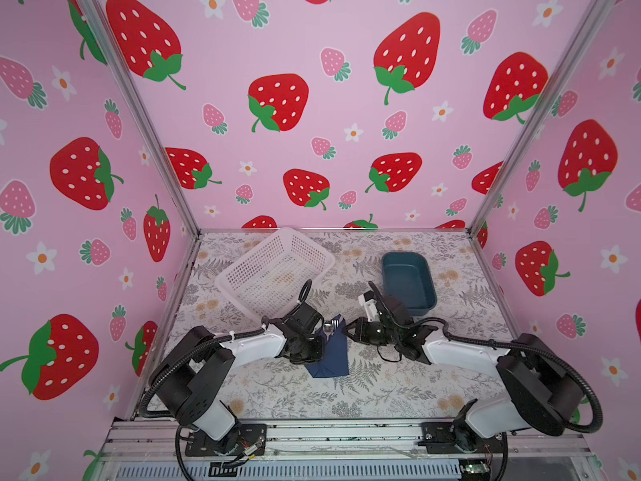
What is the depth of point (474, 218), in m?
1.24
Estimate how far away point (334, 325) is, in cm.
95.9
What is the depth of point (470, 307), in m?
1.01
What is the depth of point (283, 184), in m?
1.12
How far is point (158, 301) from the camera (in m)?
1.01
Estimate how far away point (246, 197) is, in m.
1.16
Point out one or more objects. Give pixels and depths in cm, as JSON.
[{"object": "teal plastic tray", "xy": [408, 281], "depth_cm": 110.8}]
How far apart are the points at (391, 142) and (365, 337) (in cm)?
64.6
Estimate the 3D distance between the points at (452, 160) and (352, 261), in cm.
50.9
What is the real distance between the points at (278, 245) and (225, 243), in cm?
24.3
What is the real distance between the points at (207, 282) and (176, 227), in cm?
27.8
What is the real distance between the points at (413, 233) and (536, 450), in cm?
79.4
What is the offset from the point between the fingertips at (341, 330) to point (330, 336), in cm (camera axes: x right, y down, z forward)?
-3.2, 3.7, 7.3
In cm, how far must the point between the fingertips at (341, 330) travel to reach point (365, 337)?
10.3
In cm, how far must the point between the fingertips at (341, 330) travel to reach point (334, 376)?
13.6
